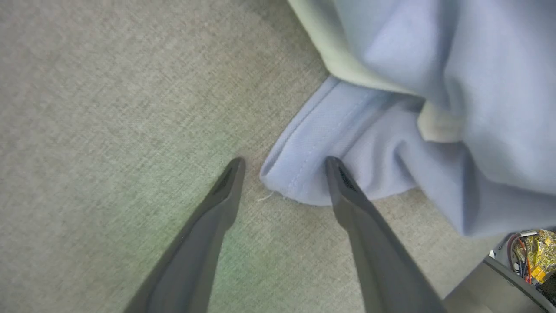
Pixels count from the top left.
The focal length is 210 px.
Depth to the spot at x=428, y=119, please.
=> About 3.9 inches
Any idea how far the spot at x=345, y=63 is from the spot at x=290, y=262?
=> About 4.1 inches
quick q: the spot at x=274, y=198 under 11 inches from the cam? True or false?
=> True
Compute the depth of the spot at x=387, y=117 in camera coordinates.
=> About 4.1 inches
